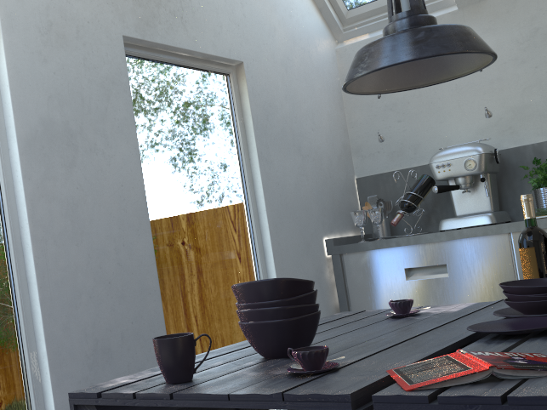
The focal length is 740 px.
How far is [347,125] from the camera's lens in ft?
16.9

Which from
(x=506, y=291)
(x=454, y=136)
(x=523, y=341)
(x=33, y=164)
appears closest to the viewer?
(x=523, y=341)

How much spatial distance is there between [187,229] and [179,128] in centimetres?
51

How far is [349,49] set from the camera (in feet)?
16.8

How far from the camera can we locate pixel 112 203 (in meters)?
3.09

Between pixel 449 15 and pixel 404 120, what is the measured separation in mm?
671

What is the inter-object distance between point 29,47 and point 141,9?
2.56ft

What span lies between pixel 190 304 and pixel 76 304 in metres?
0.82

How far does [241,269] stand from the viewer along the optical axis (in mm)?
3952

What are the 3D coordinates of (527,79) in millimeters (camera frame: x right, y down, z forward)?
(1437, -710, 4571)

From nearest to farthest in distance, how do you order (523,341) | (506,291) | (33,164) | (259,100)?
(523,341)
(506,291)
(33,164)
(259,100)

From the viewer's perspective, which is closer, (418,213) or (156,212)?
(156,212)

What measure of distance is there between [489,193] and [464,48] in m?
2.51

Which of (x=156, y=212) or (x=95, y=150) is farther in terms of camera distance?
(x=156, y=212)

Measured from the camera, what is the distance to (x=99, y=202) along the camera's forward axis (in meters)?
3.02

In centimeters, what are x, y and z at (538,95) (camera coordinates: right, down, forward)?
(149, -61, 454)

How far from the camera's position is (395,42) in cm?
211

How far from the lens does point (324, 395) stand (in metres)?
1.41

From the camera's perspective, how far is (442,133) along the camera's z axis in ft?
15.8

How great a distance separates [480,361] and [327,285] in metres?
3.15

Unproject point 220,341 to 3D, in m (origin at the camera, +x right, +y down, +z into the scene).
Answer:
(-0.27, 0.68, 3.70)

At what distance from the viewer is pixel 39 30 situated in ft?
9.51

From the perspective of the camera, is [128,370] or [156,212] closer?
[128,370]
